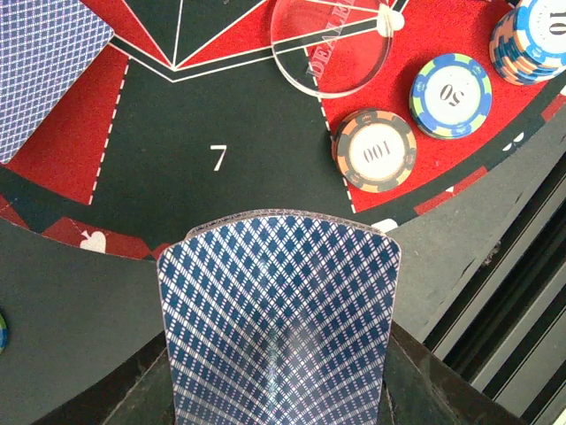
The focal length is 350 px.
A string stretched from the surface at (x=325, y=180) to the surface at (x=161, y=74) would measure 100 millimeters.
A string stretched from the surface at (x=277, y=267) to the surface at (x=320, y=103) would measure 124 millimeters.
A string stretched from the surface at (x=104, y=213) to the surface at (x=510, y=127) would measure 221 millimeters.
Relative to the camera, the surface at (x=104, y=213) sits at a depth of 180 millimeters.
